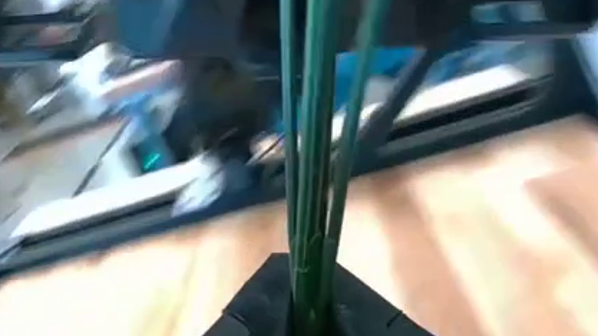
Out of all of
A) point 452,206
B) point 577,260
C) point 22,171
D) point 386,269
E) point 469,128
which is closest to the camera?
point 577,260

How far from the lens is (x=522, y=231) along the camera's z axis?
0.381 meters

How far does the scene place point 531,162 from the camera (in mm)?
460

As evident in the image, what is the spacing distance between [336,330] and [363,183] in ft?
1.465

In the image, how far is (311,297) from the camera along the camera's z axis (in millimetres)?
86

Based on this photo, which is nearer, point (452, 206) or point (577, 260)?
point (577, 260)

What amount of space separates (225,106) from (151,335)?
0.235m

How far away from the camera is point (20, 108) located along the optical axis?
16.449 ft

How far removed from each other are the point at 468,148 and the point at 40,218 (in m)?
0.595

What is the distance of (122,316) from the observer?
433 millimetres

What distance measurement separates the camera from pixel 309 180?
0.282 ft

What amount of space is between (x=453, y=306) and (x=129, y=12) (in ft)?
0.998

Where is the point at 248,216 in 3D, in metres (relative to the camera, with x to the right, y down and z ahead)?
(-0.058, 0.055, 0.526)

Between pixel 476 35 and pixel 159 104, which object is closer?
pixel 476 35

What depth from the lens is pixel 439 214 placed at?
1.416 feet

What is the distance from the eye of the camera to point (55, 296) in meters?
0.497

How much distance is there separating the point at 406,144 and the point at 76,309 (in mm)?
399

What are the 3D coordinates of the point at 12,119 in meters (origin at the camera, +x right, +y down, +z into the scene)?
(-3.229, -0.545, 4.991)

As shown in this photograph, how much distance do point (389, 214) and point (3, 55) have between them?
37.5 cm

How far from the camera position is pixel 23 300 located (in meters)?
0.511

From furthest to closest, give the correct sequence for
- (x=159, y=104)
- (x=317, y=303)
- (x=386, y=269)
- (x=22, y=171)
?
(x=22, y=171) > (x=159, y=104) > (x=386, y=269) > (x=317, y=303)

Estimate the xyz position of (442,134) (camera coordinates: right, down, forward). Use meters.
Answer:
(0.155, -0.036, 0.524)

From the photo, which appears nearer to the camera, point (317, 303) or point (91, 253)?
point (317, 303)
